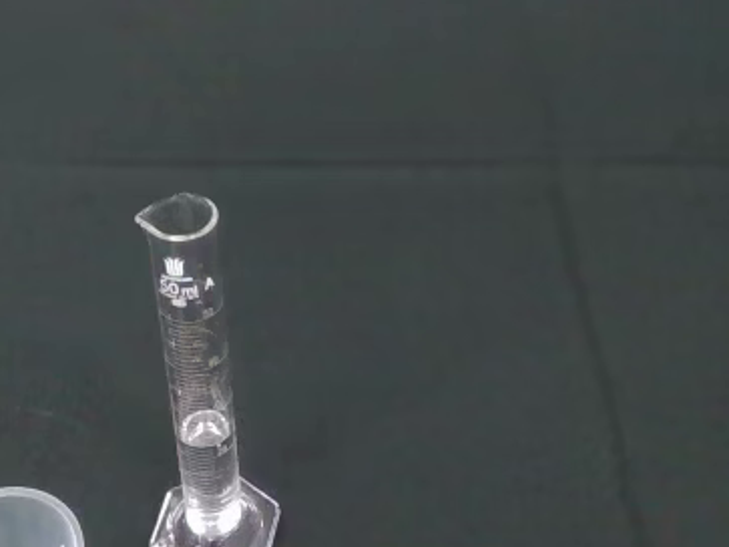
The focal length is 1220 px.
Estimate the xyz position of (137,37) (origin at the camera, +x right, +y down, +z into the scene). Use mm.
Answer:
(-167, -174, 900)

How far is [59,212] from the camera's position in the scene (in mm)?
755

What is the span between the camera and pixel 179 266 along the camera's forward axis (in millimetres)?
457

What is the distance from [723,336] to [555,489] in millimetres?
149

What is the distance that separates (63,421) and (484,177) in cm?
30.8

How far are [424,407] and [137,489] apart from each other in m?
0.151

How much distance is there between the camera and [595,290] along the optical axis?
711 millimetres

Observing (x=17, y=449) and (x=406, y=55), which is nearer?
(x=17, y=449)

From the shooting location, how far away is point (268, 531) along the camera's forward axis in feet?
1.918

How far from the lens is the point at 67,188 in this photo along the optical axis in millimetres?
772

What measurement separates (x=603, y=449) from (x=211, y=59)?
1.384 feet

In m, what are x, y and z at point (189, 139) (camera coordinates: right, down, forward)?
(-0.116, -0.089, 0.810)

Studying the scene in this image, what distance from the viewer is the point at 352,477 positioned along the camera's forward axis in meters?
0.612

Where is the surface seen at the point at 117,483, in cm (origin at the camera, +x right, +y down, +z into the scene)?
(-12.0, 10.2, 60.7)

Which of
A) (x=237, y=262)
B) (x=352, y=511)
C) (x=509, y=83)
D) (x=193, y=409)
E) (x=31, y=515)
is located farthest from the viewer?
(x=509, y=83)

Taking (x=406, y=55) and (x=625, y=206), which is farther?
(x=406, y=55)

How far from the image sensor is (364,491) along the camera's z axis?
1.990ft

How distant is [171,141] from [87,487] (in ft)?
0.916

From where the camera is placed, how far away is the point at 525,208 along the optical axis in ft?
2.512

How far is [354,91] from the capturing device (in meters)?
0.855

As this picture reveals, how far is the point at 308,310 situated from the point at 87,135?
221 millimetres

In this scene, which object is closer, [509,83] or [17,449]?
[17,449]

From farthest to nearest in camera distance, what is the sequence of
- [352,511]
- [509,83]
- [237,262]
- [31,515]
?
[509,83], [237,262], [352,511], [31,515]
